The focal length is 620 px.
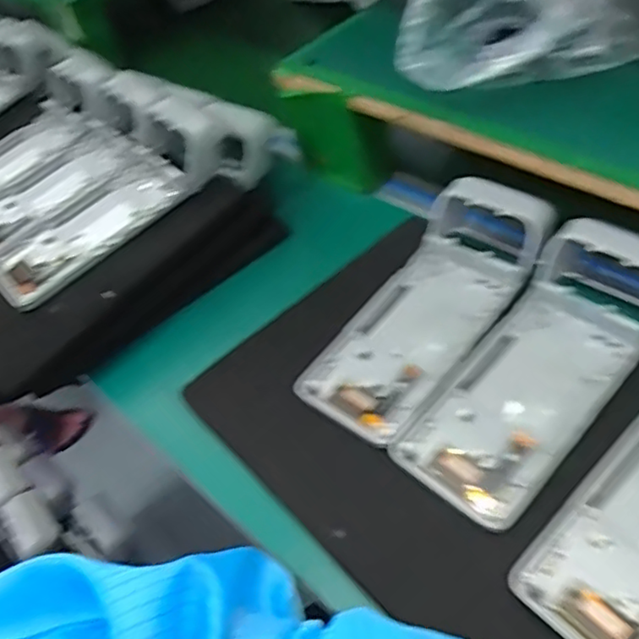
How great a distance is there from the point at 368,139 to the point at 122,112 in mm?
230

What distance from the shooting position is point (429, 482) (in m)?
0.366

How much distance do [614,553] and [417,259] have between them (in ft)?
0.806

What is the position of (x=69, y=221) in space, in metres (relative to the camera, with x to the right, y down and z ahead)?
(-0.210, -0.082, 0.524)

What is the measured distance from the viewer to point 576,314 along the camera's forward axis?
426mm

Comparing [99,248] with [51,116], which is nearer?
[99,248]

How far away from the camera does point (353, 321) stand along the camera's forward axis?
45.2 cm

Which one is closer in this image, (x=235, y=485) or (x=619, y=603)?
(x=619, y=603)

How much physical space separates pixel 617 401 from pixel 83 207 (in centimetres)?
43.9

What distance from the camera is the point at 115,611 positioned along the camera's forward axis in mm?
212

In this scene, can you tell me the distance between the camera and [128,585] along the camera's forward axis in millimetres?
220

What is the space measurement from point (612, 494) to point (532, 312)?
5.40 inches

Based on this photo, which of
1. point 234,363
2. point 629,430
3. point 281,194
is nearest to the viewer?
point 629,430

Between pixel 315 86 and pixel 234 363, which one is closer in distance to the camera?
pixel 234 363

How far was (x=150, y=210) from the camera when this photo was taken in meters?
0.507

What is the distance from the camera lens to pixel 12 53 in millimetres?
673

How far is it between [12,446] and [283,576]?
23.25 inches

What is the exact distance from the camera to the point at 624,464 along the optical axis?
0.351 meters

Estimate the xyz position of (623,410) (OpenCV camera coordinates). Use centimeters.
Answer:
(18.5, 5.5, 37.2)

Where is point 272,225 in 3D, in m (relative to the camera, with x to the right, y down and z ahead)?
(-0.042, -0.084, 0.551)

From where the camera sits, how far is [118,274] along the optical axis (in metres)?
0.483

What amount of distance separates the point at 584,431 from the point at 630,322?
84mm

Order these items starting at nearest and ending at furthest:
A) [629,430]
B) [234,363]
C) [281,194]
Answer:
[629,430], [234,363], [281,194]
